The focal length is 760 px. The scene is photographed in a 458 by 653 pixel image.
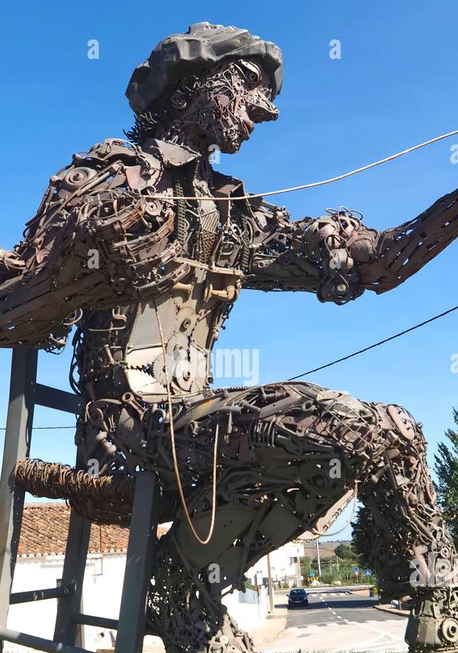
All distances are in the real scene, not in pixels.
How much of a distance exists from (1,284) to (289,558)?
52521 millimetres

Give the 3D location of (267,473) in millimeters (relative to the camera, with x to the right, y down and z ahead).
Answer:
(243, 934, 4772)

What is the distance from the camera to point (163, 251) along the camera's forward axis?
5.17 m

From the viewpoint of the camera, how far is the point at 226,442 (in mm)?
4845

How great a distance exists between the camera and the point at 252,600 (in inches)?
1039

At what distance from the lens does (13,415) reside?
249 inches

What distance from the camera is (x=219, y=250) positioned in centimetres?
626

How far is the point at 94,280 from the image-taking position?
5.13 metres

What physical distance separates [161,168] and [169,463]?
2244 mm

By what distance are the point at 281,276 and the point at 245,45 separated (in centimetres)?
184

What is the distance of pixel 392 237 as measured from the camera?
616 centimetres

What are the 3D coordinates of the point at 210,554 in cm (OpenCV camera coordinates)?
(-13, 156, 509)

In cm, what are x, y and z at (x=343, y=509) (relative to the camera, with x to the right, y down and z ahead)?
(76, 122, 497)

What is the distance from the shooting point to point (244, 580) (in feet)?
17.4

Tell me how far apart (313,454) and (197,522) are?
1.05 m

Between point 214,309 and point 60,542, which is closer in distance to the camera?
point 214,309

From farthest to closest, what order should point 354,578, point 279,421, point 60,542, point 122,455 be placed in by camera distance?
point 354,578, point 60,542, point 122,455, point 279,421

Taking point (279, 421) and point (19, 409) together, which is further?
point (19, 409)

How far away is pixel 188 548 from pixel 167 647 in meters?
0.67

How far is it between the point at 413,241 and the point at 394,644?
11403 mm

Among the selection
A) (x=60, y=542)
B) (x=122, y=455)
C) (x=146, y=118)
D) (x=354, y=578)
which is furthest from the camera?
(x=354, y=578)

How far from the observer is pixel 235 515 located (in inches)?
198
